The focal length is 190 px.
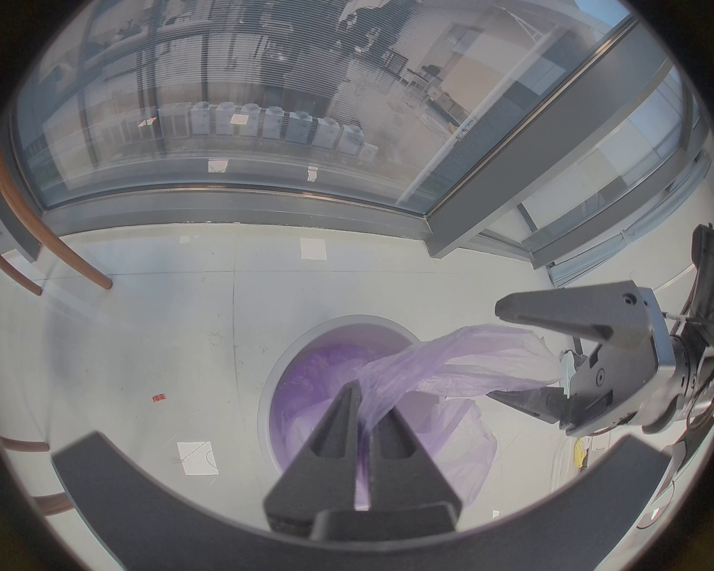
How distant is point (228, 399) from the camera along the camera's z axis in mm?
297

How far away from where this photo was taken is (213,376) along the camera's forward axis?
0.301 meters

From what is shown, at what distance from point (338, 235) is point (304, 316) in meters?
0.264

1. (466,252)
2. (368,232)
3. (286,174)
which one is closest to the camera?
(286,174)

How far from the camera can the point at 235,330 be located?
35.2 cm

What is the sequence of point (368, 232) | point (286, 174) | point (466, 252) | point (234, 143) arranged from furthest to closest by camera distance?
1. point (466, 252)
2. point (368, 232)
3. point (286, 174)
4. point (234, 143)

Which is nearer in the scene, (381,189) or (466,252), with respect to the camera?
(381,189)

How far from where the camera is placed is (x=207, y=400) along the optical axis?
27.8 cm

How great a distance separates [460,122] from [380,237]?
16.21 inches

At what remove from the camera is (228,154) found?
342 millimetres

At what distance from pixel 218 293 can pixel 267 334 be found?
0.142 m

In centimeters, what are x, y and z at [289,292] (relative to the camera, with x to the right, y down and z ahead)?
(-15.7, 1.4, 43.3)

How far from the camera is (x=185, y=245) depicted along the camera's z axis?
0.361m

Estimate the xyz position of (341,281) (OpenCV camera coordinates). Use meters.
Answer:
(-0.040, -0.013, 0.503)

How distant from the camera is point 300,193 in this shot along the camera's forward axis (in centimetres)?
49.4

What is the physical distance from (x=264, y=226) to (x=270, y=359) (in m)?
0.334

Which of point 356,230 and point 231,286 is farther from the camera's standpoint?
point 356,230

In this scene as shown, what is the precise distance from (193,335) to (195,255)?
0.185 meters

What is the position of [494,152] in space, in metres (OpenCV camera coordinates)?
(0.401, -0.393, 0.416)

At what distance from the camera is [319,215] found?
19.43 inches

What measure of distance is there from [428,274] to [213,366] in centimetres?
67.0

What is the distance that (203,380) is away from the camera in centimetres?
28.9

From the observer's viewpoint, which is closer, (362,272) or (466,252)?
(362,272)
